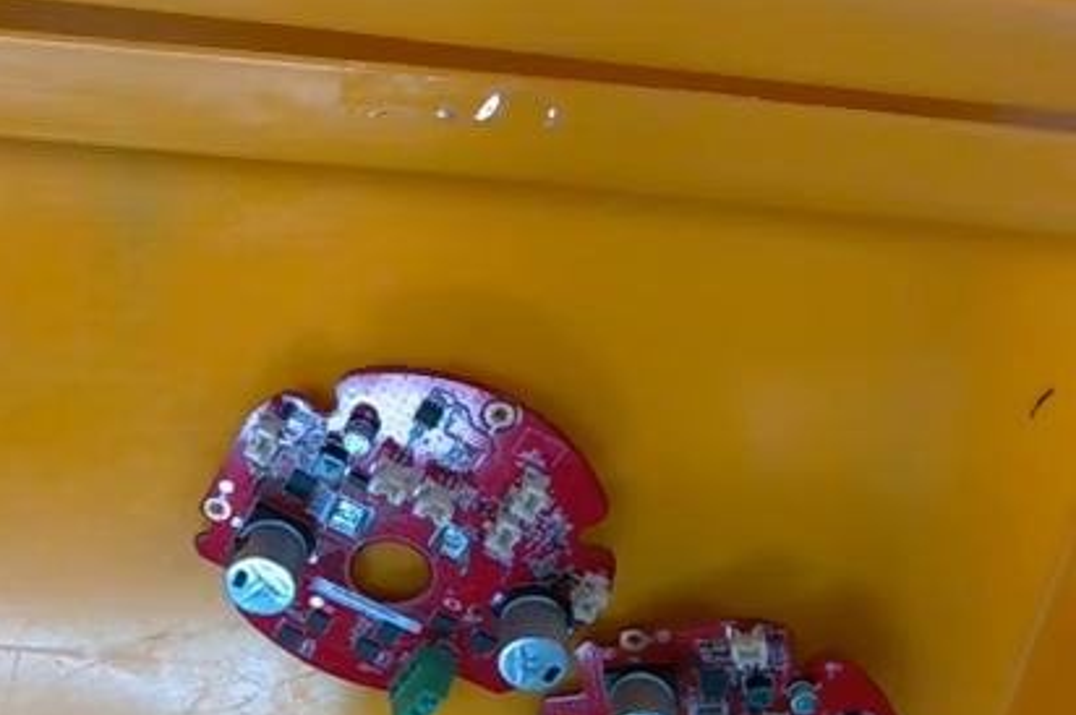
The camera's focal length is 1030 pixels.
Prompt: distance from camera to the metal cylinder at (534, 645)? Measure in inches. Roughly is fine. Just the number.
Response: 9

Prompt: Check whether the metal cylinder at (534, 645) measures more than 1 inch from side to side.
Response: no

